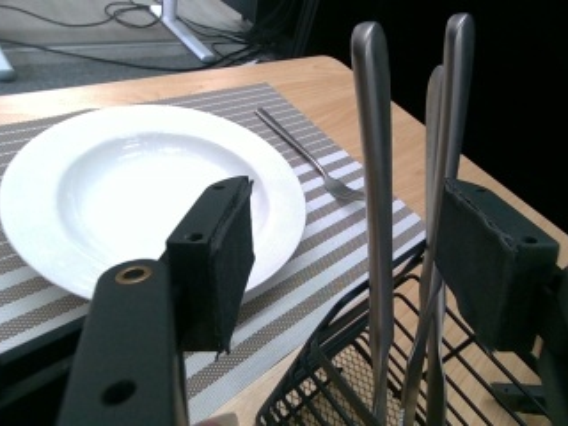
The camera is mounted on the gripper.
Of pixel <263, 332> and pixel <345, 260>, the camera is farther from pixel <345, 260>.
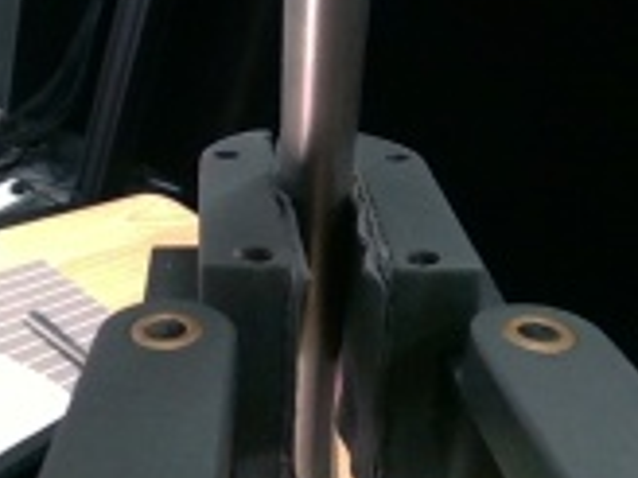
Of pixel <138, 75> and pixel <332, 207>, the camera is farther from pixel <138, 75>.
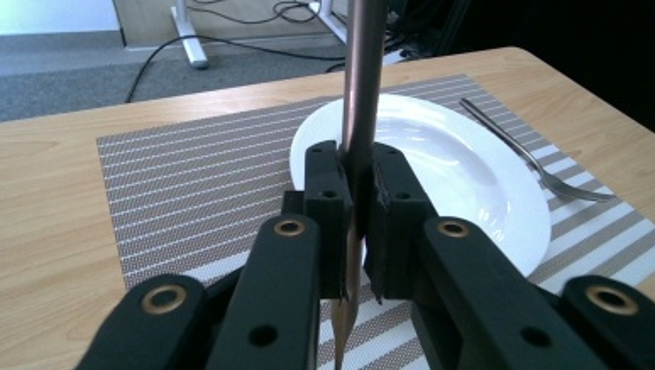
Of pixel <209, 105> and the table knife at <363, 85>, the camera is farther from pixel <209, 105>.
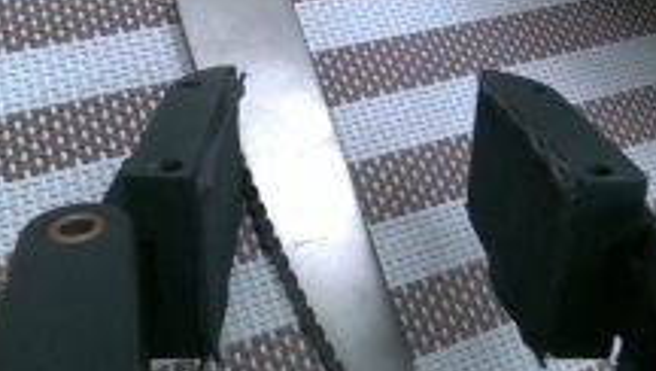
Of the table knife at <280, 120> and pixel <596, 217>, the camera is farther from the table knife at <280, 120>.
